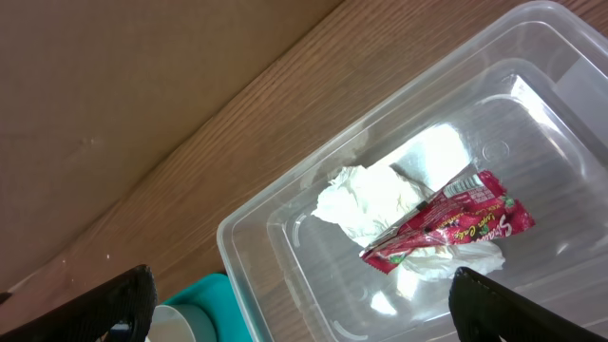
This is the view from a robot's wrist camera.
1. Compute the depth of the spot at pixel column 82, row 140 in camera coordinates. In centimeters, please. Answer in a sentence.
Seen from the camera, the spot at pixel column 82, row 140 lies at a depth of 38.0 cm.
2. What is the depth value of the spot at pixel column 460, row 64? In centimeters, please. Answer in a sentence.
The depth of the spot at pixel column 460, row 64 is 21.6 cm.
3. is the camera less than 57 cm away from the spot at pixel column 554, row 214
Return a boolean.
True
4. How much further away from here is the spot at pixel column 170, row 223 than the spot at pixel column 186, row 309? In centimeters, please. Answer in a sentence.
The spot at pixel column 170, row 223 sits deeper in the scene than the spot at pixel column 186, row 309, by 7.3 cm.
